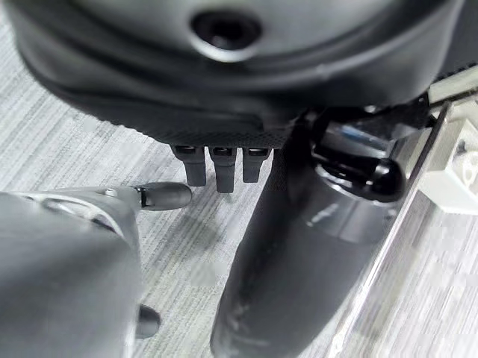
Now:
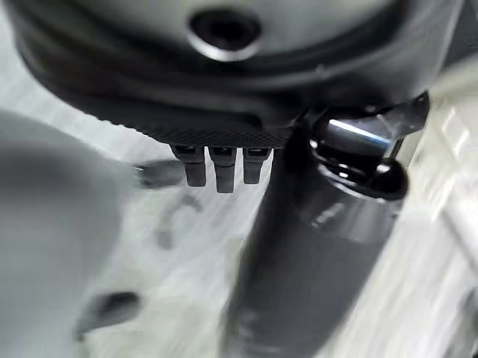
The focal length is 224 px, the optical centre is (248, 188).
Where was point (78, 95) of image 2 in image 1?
on the gripper
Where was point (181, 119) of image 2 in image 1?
on the gripper
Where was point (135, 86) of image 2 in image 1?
on the gripper
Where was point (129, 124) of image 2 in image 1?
on the gripper
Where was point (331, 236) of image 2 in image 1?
on the gripper
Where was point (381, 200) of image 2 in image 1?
on the gripper
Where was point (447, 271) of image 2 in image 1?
out of view
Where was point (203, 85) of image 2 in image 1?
on the gripper
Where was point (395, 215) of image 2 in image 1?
on the gripper
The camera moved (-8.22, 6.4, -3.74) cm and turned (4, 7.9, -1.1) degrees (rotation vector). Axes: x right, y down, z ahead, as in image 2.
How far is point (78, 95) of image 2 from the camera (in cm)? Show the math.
In image 1: it moves with the camera, so can't triangulate
Estimated depth ≈ 5.5 cm
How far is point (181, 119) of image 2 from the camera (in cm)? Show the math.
In image 1: it moves with the camera, so can't triangulate
Estimated depth ≈ 6.2 cm
